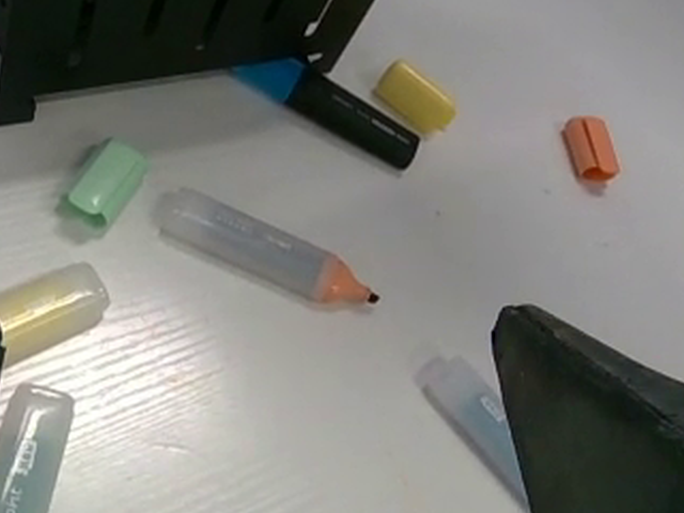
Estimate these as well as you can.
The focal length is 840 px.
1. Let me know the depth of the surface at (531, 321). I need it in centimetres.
13.6 centimetres
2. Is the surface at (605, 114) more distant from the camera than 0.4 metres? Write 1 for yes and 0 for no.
1
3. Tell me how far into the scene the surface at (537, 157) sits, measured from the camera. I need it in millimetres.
495 millimetres
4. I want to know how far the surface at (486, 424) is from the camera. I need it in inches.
14.7 inches
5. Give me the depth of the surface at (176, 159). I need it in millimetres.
383 millimetres
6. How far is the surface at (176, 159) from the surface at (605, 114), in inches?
11.8 inches
